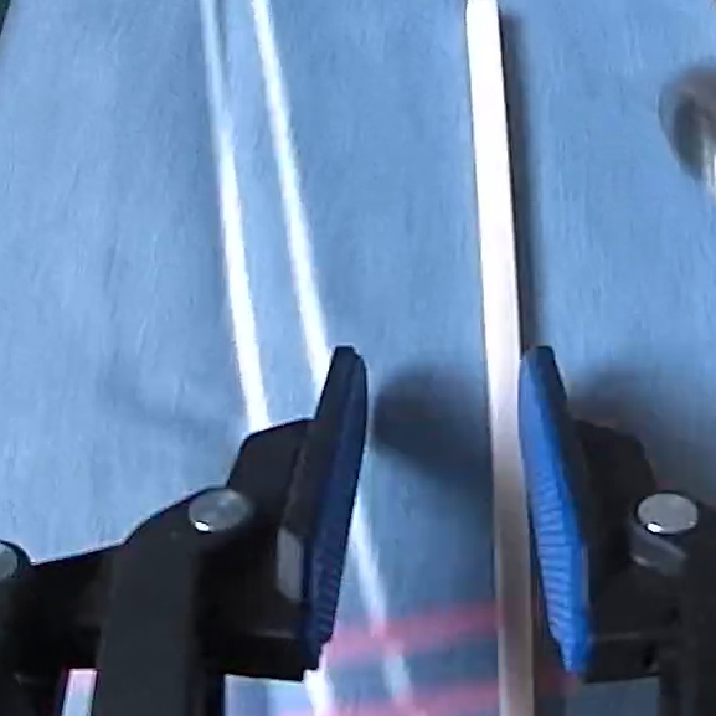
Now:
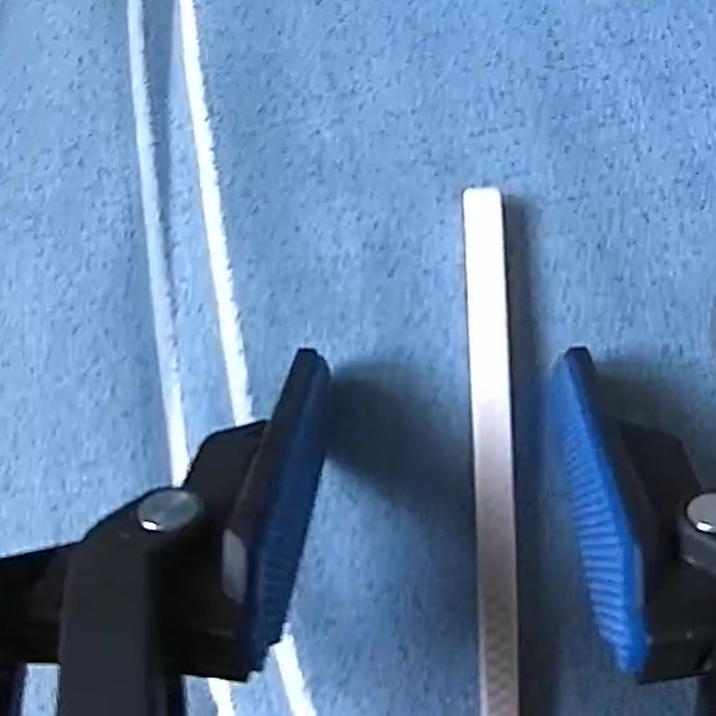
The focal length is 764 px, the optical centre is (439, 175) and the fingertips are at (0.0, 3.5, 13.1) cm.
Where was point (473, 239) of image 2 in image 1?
[474, 33]
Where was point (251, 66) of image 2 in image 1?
out of view
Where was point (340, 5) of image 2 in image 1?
out of view
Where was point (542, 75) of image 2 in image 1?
out of view
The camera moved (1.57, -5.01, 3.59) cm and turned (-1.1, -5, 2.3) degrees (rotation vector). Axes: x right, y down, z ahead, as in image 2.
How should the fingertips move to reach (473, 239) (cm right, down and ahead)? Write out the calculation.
Same point in image 1: (474, 33)
Lens distortion: small
Without the rotation = (474, 33) rotated by (1.1, 5, -2.3) degrees = (535, 14)
Shift in y = 14 - 239 = -225 px
Pixels from centre = 14 - 175 = -161 px
Depth = (focal length × move down - pixels from centre × move ahead) / shift = (764 × (-5.01) - (-161) × 3.59) / (-225) = (-3827.64 - (-577.99)) / (-225) = -3249.65 / (-225) = 14.4 cm
Right of the camera = (x - centre x) × depth / focal length = (473 - 439) × 14.4 / 764 = 0.6 cm
Down from the camera = (y - centre y) × depth / focal length = (239 - 175) × 14.4 / 764 = 1.2 cm
Offset = (right, down, depth) - fingertips = (0.6, 1.2, 14.4) - (0.0, 3.5, 13.1) = (0.6, -2.3, 1.3) cm
Between the fingers? no
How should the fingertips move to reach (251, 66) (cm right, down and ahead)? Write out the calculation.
Same point in image 1: out of view, so can't triangulate
Depth by eye ≈ 16.4 cm
Right of the camera ≈ -4.2 cm
Down from the camera ≈ -2.4 cm
Offset = (right, down, depth) - fingertips = (-4.2, -2.4, 16.4) - (0.0, 3.5, 13.1) = (-4.2, -5.9, 3.3) cm
Between the fingers? no
